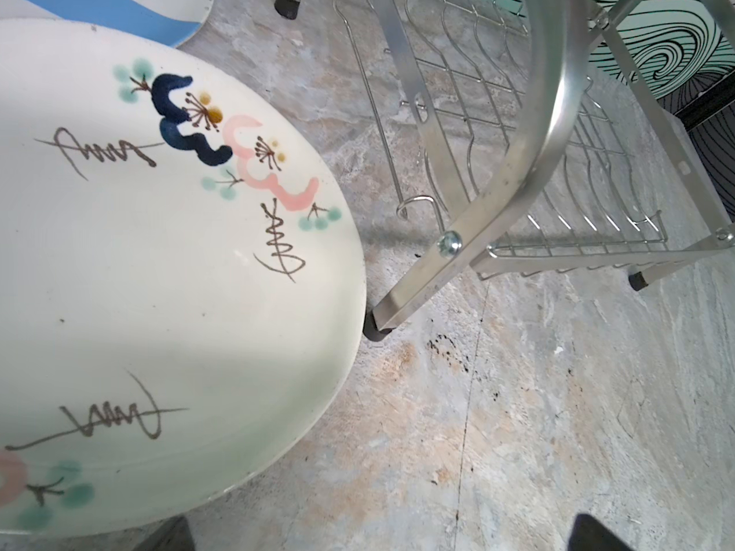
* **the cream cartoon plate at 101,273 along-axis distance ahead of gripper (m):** 0.08
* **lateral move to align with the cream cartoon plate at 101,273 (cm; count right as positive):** -11
